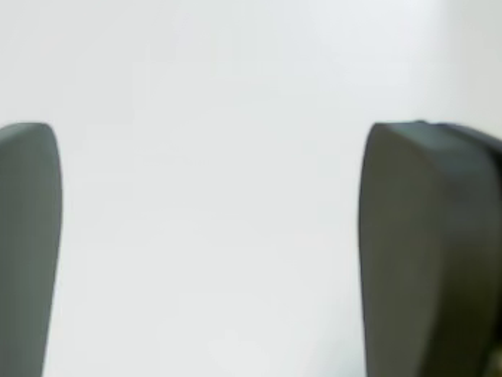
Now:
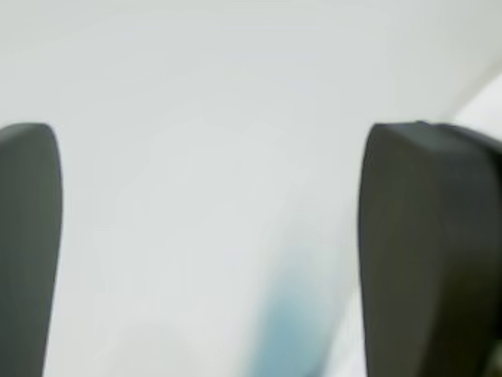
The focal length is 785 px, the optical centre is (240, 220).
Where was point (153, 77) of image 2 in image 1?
[160, 273]
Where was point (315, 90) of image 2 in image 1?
[306, 285]
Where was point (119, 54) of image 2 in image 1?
[129, 253]
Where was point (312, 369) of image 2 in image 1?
out of view
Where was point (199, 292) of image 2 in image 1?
out of view
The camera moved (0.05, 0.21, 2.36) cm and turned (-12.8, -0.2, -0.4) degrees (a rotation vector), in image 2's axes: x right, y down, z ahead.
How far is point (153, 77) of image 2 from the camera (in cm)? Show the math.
Same point in image 1: (160, 273)
Lens distortion: small
Without the rotation = (160, 273) rotated by (12.8, 0.2, 0.4) degrees = (162, 96)
Disparity in y = 96 - 77 = 19 px
Pixels from centre = 96 - 220 = -124 px
Depth = (focal length * move down - pixels from centre * move ahead) / disparity = (785 * 0.21 - (-124) * 2.36) / 19 = (164.85 - (-292.64)) / 19 = 457.49 / 19 = 24.1 cm
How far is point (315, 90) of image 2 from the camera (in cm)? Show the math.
Same point in image 1: (306, 285)
Lens distortion: small
Without the rotation = (306, 285) rotated by (12.8, 0.2, 0.4) degrees = (309, 109)
Disparity in y = 109 - 90 = 19 px
Pixels from centre = 109 - 220 = -111 px
Depth = (focal length * move down - pixels from centre * move ahead) / disparity = (785 * 0.21 - (-111) * 2.36) / 19 = (164.85 - (-261.96)) / 19 = 426.81 / 19 = 22.5 cm
